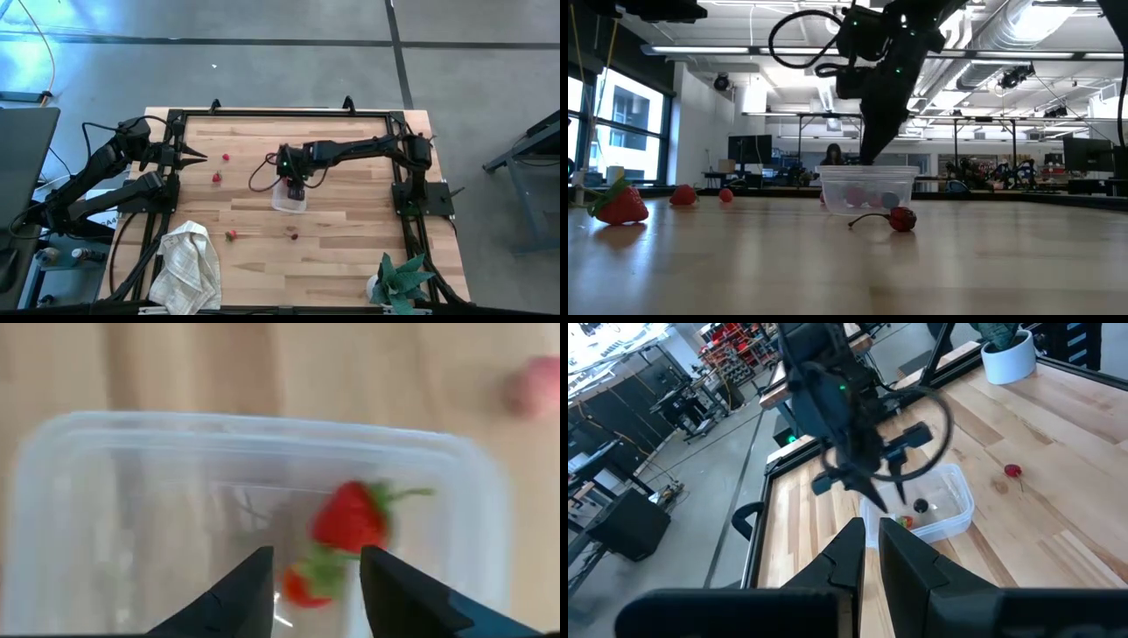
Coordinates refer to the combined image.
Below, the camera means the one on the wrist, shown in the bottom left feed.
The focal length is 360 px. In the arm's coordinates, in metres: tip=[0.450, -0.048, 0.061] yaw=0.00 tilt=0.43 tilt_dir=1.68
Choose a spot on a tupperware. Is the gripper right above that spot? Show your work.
Tupperware: at (129, 510)
Spot straight below the gripper: (316, 552)
Error right in the image ≈ -0.090 m
Error up in the image ≈ 0.019 m
Image right, in the arm's axes = (cos(yaw), sin(yaw)) = (cos(0.00), sin(0.00)) = (1.000, 0.000)
Image up, in the arm's axes = (-sin(yaw), cos(yaw)) = (0.000, 1.000)
Move = error right × image right + error up × image up = -0.090 × (1.000, 0.000) + 0.019 × (0.000, 1.000) = (-0.090, 0.019) m
New position = tip + move = (0.450, -0.048) + (-0.090, 0.019) = (0.360, -0.029) m
Length of the move = √((-0.090)² + 0.019²) = 0.092 m
Lined up (within 0.02 m)? 0.092 ≥ 0.02, so no
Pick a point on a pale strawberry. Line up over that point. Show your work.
Pale strawberry: at (550, 382)
Spot straight below the gripper: (316, 552)
Error right in the image ≈ 0.102 m
Error up in the image ≈ 0.073 m
Image right, in the arm's axes = (cos(yaw), sin(yaw)) = (cos(0.00), sin(0.00)) = (1.000, 0.000)
Image up, in the arm's axes = (-sin(yaw), cos(yaw)) = (0.000, 1.000)
Move = error right × image right + error up × image up = 0.102 × (1.000, 0.000) + 0.073 × (0.000, 1.000) = (0.102, 0.073) m
New position = tip + move = (0.450, -0.048) + (0.102, 0.073) = (0.552, 0.025) m
Length of the move = √(0.102² + 0.073²) = 0.125 m
Lined up to begin with (within 0.02 m)? 0.125 ≥ 0.02, so no
